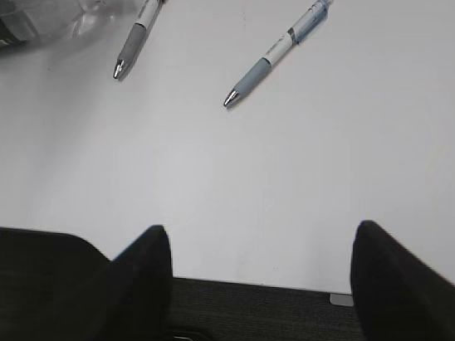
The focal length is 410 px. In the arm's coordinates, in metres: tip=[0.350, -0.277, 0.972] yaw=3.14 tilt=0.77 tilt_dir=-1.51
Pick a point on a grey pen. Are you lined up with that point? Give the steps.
Grey pen: at (318, 11)
Going straight down, the gripper lands at: (273, 290)
Error right in the picture: about 0.044 m
Error up in the picture: about 0.238 m
Picture right, in the arm's axes = (cos(yaw), sin(yaw)) = (cos(3.14), sin(3.14)) = (-1.000, 0.002)
Picture up, in the arm's axes = (-sin(yaw), cos(yaw)) = (-0.002, -1.000)
Move = error right * picture right + error up * picture up = 0.044 * (-1.000, 0.002) + 0.238 * (-0.002, -1.000) = (-0.044, -0.238) m
New position = tip + move = (0.350, -0.277) + (-0.044, -0.238) = (0.306, -0.515) m
Distance to move = sqrt((-0.044)^2 + (-0.238)^2) = 0.242 m
Lined up (within 0.02 m)? 0.242 >= 0.02, so no
